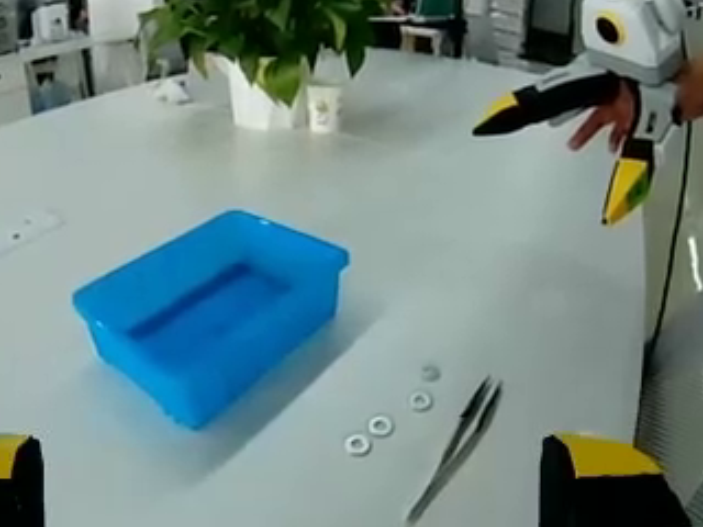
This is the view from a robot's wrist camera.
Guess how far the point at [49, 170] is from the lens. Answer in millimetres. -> 581mm.
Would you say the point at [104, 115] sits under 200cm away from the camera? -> Yes.
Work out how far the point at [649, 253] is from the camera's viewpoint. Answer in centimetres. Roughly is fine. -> 47cm.
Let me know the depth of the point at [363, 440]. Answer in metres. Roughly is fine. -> 0.26m.
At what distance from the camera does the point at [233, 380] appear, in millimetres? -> 268mm.
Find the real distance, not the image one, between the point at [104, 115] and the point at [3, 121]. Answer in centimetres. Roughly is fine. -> 203cm.
